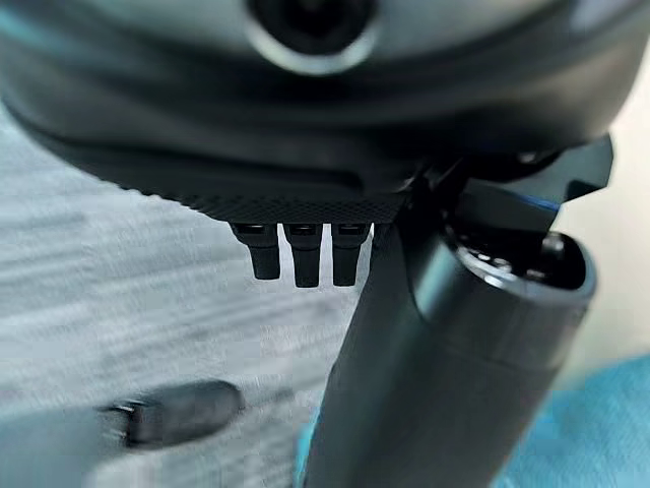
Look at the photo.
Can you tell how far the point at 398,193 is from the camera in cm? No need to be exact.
8 cm
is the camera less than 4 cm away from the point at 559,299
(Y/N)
N
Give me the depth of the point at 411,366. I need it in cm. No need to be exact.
8 cm
